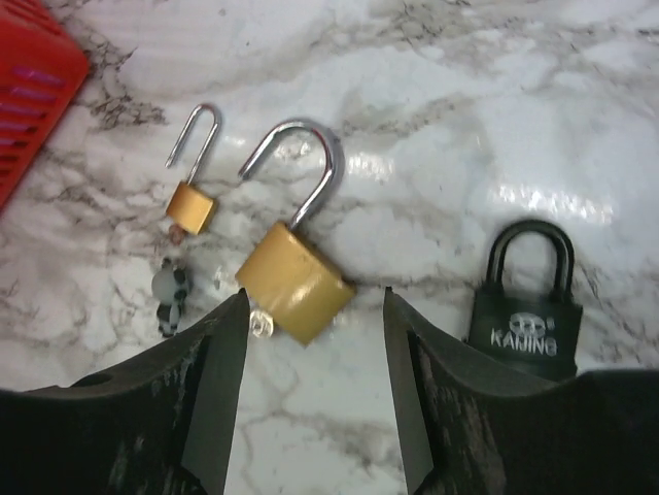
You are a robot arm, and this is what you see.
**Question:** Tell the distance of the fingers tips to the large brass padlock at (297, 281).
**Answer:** 101 millimetres.

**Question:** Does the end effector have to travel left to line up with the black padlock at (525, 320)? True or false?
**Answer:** False.

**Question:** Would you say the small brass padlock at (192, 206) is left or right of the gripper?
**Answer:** Left.

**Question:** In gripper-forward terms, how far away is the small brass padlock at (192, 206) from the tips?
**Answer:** 117 millimetres.

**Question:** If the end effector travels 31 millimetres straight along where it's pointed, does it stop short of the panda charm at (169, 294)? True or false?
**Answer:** True.

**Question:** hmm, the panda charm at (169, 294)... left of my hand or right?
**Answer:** Left.

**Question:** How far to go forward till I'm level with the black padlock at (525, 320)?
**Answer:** 23 millimetres.

